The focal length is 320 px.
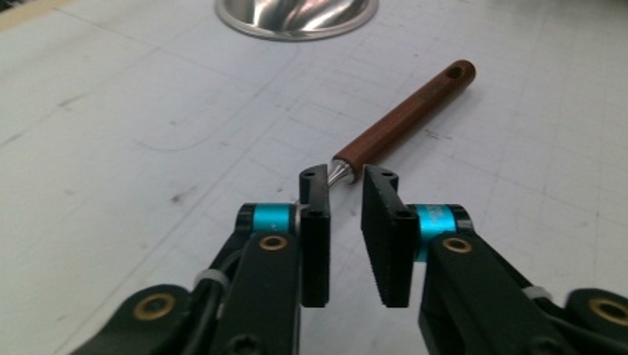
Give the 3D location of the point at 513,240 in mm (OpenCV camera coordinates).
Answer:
(93, 29, 149)

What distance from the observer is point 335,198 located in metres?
0.164

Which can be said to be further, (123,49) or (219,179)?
(123,49)

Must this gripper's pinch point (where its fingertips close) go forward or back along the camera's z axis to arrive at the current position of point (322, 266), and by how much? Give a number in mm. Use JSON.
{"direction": "back", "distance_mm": 35}

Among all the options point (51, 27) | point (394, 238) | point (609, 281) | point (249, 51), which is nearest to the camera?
point (394, 238)

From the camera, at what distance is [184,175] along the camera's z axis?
17.3 centimetres

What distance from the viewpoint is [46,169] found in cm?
17.5

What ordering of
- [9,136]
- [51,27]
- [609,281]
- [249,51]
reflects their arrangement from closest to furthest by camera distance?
[609,281] < [9,136] < [249,51] < [51,27]

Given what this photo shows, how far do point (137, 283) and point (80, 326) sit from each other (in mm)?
24

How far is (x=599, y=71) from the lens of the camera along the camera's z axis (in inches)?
9.04

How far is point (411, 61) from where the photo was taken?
237 mm

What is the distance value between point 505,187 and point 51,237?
0.227 metres

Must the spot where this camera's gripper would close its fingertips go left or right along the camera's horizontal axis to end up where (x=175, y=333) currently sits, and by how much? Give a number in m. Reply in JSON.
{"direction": "left", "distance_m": 0.031}

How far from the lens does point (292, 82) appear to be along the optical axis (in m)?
0.221

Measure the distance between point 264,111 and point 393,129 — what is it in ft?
0.266

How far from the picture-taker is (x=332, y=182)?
0.531 feet

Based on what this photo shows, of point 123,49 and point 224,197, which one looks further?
point 123,49

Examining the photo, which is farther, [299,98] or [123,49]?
[123,49]

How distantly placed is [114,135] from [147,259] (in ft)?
0.293

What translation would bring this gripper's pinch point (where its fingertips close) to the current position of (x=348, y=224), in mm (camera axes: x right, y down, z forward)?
(7, 15, 41)

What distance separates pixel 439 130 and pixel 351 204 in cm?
7.7

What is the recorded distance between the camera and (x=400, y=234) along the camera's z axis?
76mm

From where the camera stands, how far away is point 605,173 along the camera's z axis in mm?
174

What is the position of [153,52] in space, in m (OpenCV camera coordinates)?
(-0.123, -0.096, 0.244)

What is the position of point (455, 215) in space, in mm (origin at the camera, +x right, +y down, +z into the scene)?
(35, 9, 80)

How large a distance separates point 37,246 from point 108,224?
3.1 centimetres

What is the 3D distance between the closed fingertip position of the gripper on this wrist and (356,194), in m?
0.053
